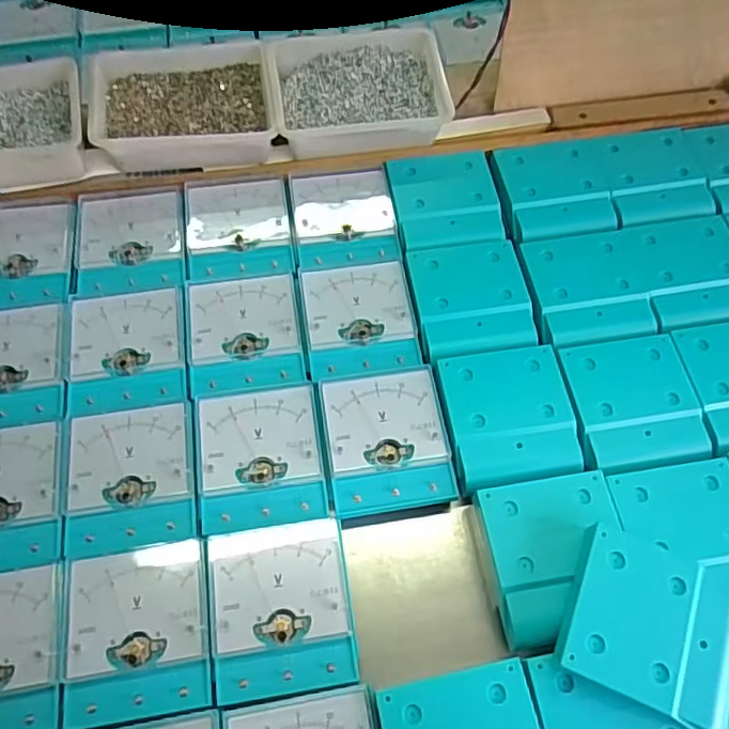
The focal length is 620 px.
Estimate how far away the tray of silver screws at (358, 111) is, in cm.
63.0
